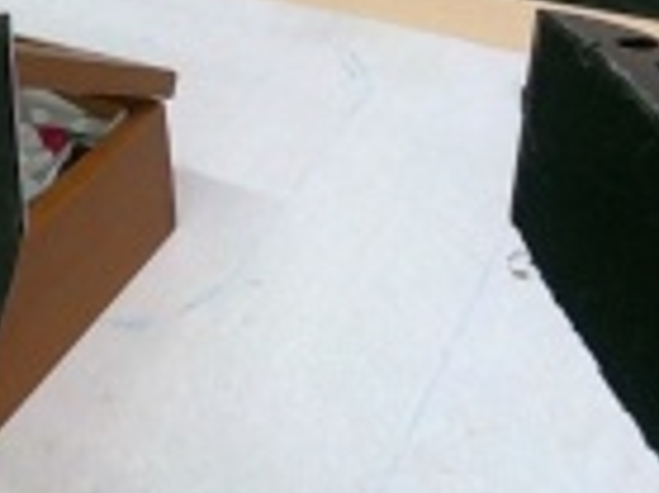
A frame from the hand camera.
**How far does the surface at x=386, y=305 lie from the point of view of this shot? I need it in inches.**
12.7 inches

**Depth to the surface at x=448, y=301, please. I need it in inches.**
12.8 inches

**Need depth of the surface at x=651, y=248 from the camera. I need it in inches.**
3.5 inches

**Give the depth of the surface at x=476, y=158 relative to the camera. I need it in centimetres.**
37.7 centimetres

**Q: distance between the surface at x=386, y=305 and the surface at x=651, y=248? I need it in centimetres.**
23.2 centimetres

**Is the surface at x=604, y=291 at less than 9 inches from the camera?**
Yep

